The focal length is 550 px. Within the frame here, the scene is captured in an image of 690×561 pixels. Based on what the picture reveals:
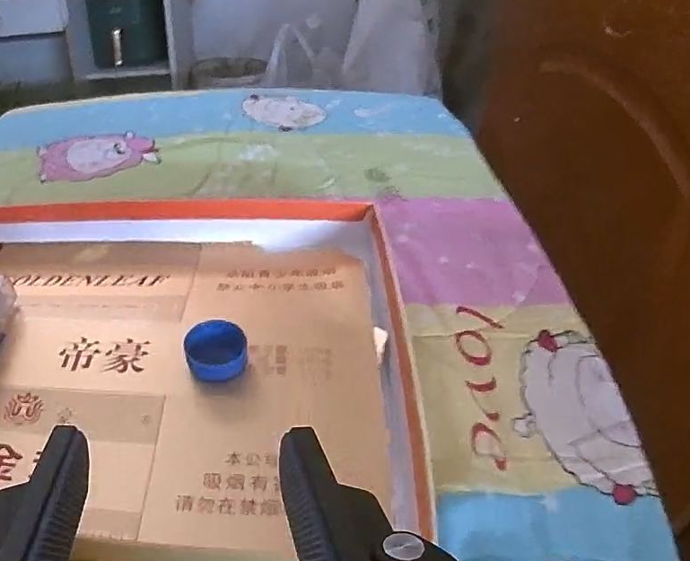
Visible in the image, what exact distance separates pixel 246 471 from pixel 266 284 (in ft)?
0.411

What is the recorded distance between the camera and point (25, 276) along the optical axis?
1.032 feet

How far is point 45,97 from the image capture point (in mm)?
1701

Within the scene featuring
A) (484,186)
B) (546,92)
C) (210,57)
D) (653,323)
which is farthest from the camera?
(210,57)

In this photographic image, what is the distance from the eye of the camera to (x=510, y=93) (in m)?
0.955

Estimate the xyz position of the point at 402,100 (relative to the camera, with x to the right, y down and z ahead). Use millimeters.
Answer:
(75, -208, 628)

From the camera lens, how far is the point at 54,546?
0.243 ft

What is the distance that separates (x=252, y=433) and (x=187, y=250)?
14.9 centimetres

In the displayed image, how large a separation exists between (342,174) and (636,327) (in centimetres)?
43.0

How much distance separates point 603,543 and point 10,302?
0.335 meters

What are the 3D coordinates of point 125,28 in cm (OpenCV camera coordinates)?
(-64.5, -80.7, 151.7)

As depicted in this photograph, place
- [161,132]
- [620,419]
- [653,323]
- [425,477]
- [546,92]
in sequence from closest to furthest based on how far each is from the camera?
1. [425,477]
2. [620,419]
3. [161,132]
4. [653,323]
5. [546,92]

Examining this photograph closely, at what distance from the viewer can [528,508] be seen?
226 mm

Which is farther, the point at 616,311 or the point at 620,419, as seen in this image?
the point at 616,311

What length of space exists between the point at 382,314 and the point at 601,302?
53.0 cm

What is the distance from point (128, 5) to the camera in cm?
148.1

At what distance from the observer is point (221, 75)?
1804mm

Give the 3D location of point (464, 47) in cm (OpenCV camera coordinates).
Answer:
(38.5, -67.1, 151.6)

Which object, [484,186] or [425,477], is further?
[484,186]

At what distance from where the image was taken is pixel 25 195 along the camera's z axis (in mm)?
400

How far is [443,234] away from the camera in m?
0.395

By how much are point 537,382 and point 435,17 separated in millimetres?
1317

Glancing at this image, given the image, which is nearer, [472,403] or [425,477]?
[425,477]
